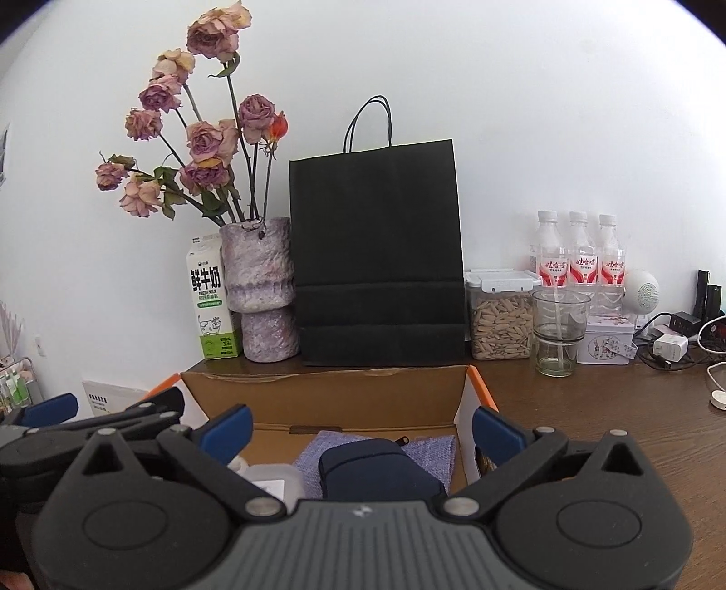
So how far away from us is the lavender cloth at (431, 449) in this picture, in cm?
Its depth is about 29.3 centimeters.
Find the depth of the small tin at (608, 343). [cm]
The camera is 41.4 centimeters from the small tin at (608, 343).
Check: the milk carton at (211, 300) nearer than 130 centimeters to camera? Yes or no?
Yes.
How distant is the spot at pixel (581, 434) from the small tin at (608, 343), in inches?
About 8.3 inches.
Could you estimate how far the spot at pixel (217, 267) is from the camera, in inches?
Approximately 22.2 inches.
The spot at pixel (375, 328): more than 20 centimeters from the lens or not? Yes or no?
Yes.
